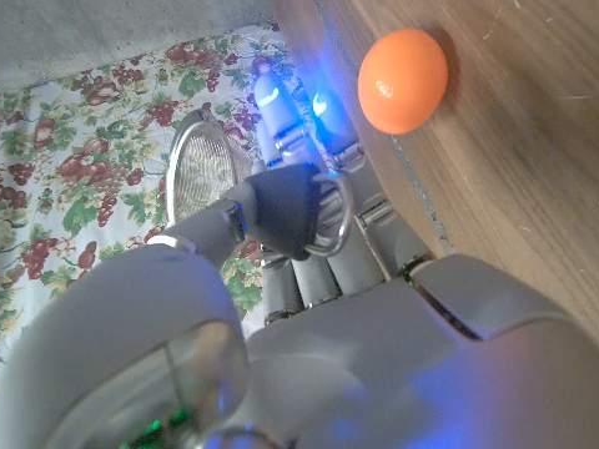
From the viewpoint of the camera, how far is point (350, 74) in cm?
43.2

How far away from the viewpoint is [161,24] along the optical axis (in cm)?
88.2

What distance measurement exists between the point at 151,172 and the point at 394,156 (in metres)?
0.584

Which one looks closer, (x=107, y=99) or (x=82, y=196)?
(x=82, y=196)

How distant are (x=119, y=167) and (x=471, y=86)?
759 mm

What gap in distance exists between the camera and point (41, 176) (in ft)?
2.367

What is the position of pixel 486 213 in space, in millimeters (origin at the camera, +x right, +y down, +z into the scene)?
(161, -8, 230)

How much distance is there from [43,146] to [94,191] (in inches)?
8.65

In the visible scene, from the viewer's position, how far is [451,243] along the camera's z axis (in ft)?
0.964

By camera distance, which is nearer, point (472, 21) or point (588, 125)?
point (588, 125)

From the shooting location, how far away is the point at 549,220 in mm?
176

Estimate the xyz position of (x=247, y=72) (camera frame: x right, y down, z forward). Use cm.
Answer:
(-14.4, -39.8, 82.0)

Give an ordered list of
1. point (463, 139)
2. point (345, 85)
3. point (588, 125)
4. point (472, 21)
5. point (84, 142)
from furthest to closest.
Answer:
point (84, 142) > point (345, 85) > point (463, 139) > point (472, 21) > point (588, 125)

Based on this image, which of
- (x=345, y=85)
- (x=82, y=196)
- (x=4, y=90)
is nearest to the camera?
(x=345, y=85)

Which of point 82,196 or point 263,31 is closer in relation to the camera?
point 82,196

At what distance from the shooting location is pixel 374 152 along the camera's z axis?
0.424 m

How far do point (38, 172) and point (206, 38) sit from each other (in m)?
0.573

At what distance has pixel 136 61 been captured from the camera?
0.880 metres

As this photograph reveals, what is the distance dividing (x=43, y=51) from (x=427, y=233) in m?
1.090

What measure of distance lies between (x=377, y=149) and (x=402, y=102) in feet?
0.642

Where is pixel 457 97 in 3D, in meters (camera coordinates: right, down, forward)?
(0.133, -0.097, 0.227)

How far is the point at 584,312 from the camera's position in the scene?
169 millimetres

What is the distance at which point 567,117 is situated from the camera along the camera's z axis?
14.9cm
